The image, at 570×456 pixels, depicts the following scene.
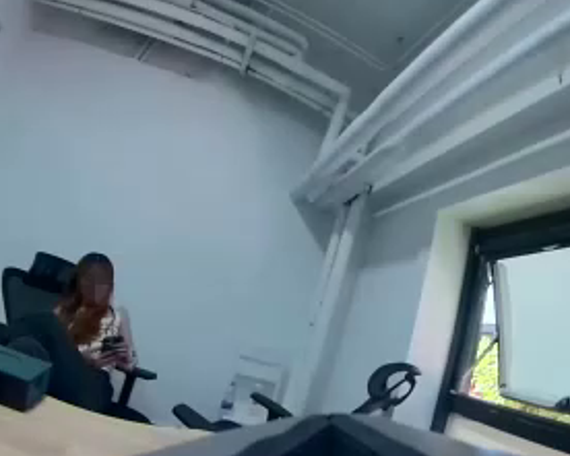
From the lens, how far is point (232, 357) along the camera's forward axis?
6.506 feet

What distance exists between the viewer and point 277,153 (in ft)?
8.111

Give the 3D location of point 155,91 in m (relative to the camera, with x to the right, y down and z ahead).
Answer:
(-1.002, -1.060, 2.295)

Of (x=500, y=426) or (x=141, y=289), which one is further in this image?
(x=141, y=289)

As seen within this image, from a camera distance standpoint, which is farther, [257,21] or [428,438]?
[257,21]

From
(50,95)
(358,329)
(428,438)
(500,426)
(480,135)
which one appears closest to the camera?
(428,438)

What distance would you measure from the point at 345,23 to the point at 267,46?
69.2 centimetres

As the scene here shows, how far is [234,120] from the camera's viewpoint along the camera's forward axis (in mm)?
2433

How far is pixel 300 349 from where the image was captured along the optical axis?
1952 millimetres

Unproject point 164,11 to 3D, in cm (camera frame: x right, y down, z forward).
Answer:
(-85.6, -150.9, 193.0)

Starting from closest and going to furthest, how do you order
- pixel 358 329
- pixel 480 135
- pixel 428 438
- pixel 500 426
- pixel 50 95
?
pixel 428 438, pixel 500 426, pixel 480 135, pixel 358 329, pixel 50 95

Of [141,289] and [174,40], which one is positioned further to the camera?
[174,40]

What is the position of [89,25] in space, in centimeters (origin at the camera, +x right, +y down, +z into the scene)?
(-167.4, -173.8, 226.2)

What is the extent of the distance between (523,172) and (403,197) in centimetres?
87.6

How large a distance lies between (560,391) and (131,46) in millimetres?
3611

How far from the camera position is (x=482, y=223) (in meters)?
1.405

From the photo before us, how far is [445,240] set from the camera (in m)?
1.409

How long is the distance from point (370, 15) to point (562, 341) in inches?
96.96

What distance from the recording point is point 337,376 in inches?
68.48

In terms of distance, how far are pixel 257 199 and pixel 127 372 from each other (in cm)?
145.9

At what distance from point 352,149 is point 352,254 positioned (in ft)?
2.520

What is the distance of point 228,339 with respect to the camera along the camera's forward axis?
2.008 m

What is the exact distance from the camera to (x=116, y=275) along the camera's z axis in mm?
1898
